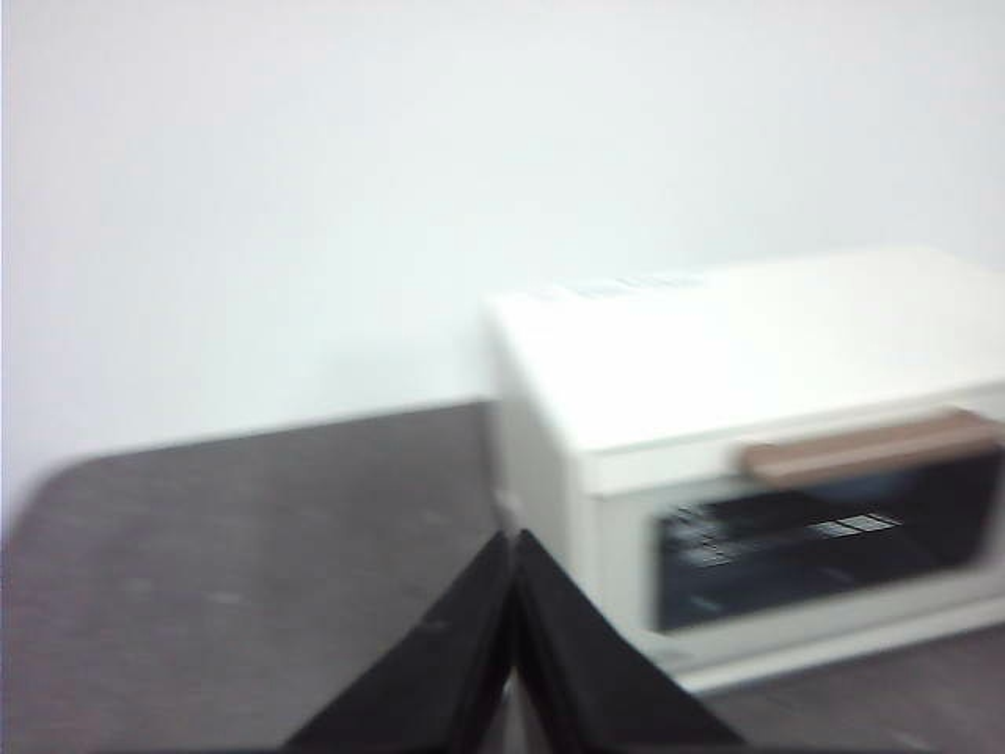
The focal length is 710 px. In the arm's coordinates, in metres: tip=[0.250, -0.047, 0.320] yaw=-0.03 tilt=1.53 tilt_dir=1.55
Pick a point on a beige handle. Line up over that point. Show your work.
Beige handle: at (961, 432)
Where the gripper would land: below the picture
Gap right in the picture ≈ 0.210 m
Gap up in the picture ≈ 0.210 m
Picture right, in the arm's axes = (cos(yaw), sin(yaw)) = (cos(-0.03), sin(-0.03)) = (1.000, -0.030)
Picture up, in the arm's axes = (-sin(yaw), cos(yaw)) = (0.030, 1.000)
Move = gap right × picture right + gap up × picture up = 0.210 × (1.000, -0.030) + 0.210 × (0.030, 1.000) = (0.216, 0.204) m
Target = tip + move = (0.250, -0.047) + (0.216, 0.204) = (0.466, 0.157) m
Length of the move = √(0.216² + 0.204²) = 0.297 m
Lined up to begin with (within 0.02 m)? 0.297 ≥ 0.02, so no
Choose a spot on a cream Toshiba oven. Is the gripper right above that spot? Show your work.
Cream Toshiba oven: at (751, 451)
Where the gripper would land: below the picture
Gap right in the picture ≈ 0.106 m
Gap up in the picture ≈ 0.201 m
Picture right, in the arm's axes = (cos(yaw), sin(yaw)) = (cos(-0.03), sin(-0.03)) = (1.000, -0.030)
Picture up, in the arm's axes = (-sin(yaw), cos(yaw)) = (0.030, 1.000)
Move = gap right × picture right + gap up × picture up = 0.106 × (1.000, -0.030) + 0.201 × (0.030, 1.000) = (0.112, 0.198) m
Target = tip + move = (0.250, -0.047) + (0.112, 0.198) = (0.362, 0.151) m
Length of the move = √(0.112² + 0.198²) = 0.227 m
Lined up (within 0.02 m)? 0.227 ≥ 0.02, so no
